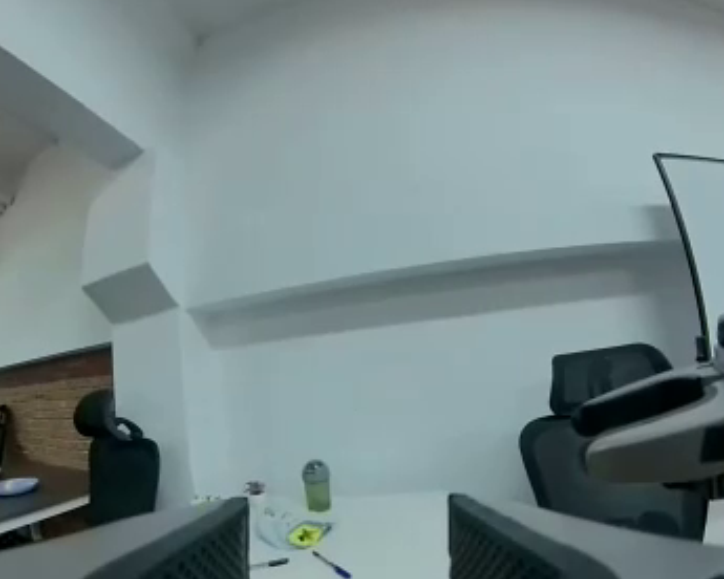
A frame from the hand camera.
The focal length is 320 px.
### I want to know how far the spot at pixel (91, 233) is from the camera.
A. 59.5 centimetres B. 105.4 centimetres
B

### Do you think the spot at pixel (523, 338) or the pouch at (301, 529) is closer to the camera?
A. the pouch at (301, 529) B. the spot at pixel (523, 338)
A

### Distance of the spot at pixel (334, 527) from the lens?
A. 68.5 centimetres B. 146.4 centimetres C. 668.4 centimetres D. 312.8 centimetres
A

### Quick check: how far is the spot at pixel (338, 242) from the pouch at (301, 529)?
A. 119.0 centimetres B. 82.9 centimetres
B

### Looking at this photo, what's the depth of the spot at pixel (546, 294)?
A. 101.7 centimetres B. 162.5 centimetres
A

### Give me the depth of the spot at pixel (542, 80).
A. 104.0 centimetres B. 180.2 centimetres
A

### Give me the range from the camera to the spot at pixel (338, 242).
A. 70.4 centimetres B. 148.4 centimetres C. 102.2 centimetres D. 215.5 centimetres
C

